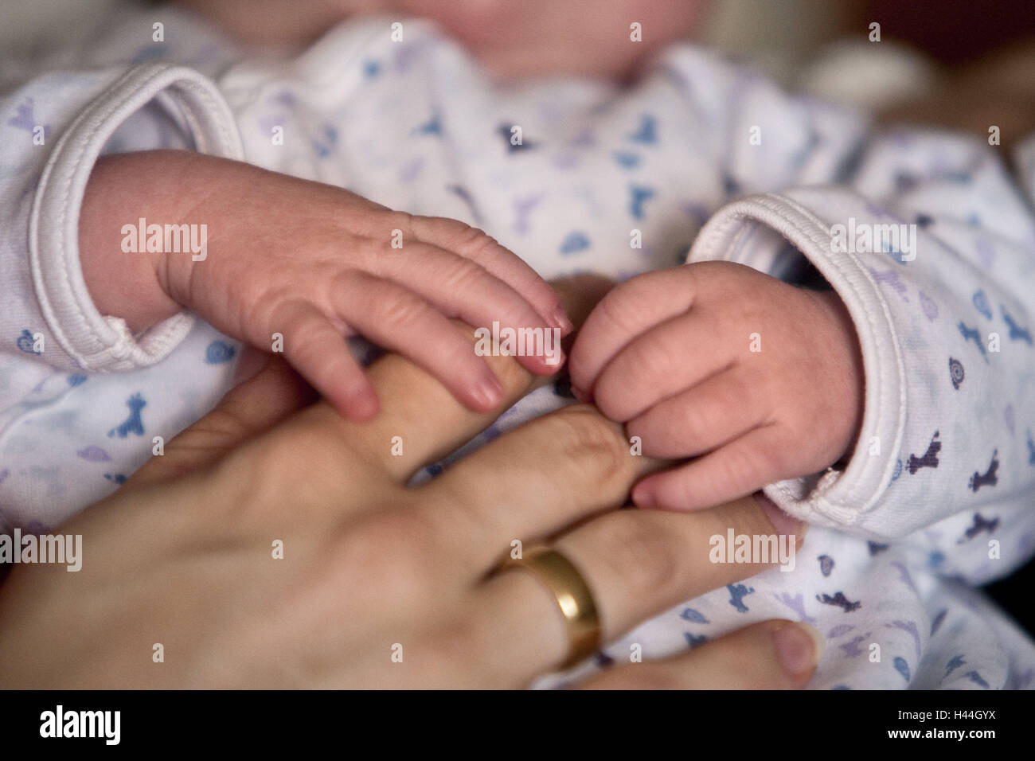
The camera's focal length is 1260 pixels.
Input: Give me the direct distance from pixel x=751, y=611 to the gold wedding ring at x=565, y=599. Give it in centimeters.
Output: roughly 5.1 cm
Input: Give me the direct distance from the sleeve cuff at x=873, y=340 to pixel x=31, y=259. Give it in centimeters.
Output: roughly 15.0 cm
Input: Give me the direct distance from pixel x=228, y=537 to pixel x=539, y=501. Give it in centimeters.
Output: roughly 4.9 cm
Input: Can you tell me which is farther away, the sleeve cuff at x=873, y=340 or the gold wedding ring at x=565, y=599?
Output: the sleeve cuff
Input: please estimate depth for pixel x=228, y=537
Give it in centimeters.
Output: roughly 18.1 cm
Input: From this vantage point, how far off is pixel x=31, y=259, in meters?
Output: roughly 0.224 m
